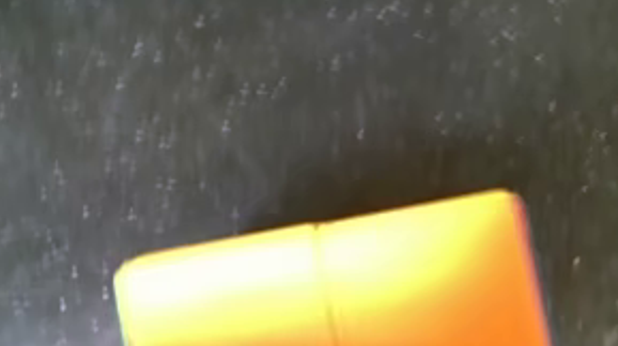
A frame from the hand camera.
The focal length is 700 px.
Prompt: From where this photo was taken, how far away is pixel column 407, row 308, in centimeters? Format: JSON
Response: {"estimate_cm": 8.3}

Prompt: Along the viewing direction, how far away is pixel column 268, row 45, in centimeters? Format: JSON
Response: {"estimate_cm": 14.3}

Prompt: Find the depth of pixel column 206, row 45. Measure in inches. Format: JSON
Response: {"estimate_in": 5.7}

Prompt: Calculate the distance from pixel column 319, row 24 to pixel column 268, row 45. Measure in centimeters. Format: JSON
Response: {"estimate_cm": 1.1}

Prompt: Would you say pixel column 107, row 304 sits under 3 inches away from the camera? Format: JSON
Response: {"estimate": false}

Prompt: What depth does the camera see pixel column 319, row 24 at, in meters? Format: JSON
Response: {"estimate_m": 0.144}

